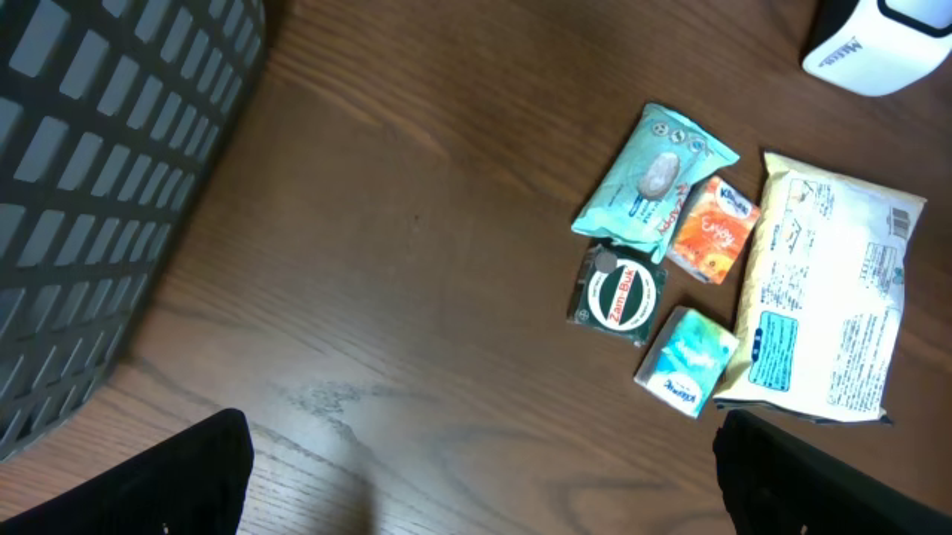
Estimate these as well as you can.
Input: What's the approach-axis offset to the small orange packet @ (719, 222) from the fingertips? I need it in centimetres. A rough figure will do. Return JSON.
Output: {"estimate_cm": 29}
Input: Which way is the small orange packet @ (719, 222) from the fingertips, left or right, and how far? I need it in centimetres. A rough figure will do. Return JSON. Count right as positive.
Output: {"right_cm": 19}
